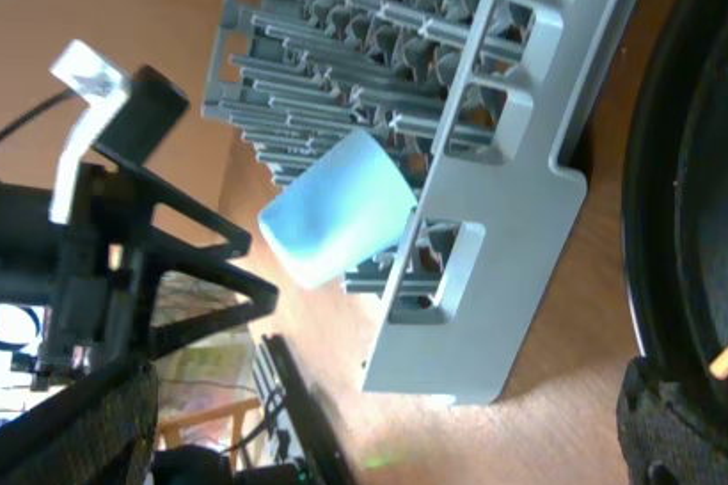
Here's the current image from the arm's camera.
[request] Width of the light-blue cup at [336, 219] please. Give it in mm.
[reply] Just about 65 mm.
